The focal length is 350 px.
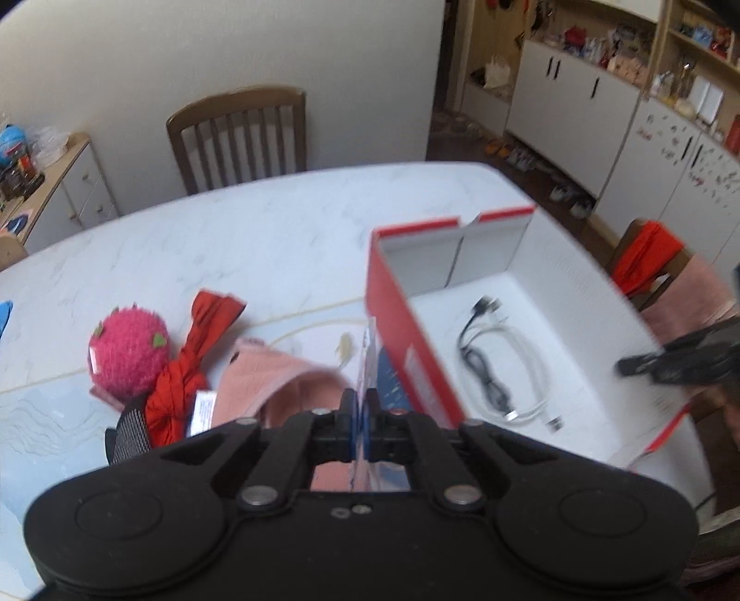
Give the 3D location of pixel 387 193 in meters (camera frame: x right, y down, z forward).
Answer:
(0.033, -0.183, 0.506)

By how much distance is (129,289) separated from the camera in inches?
14.59

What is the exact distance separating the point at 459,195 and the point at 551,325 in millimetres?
263

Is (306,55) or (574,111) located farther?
(574,111)

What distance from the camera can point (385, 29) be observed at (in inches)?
32.59

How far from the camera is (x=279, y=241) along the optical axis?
42.9cm

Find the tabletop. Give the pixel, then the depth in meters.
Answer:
(259, 230), 0.441 meters

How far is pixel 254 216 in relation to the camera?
0.462 m

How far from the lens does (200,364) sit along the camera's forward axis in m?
0.314

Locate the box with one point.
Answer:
[407,333]

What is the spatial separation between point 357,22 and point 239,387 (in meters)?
1.110

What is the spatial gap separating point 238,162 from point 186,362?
0.947 meters

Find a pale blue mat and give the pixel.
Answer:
[55,416]

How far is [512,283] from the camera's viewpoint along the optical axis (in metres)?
0.400

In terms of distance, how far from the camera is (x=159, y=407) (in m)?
0.246

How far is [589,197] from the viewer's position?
1692 mm

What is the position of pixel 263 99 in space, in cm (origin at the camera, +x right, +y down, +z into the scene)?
(-30.5, -63.5, 84.4)

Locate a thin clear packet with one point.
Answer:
(370, 351)

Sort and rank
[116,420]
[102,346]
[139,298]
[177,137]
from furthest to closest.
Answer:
[177,137] → [139,298] → [116,420] → [102,346]

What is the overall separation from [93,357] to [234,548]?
28.6cm

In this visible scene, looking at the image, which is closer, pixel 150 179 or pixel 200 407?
pixel 200 407
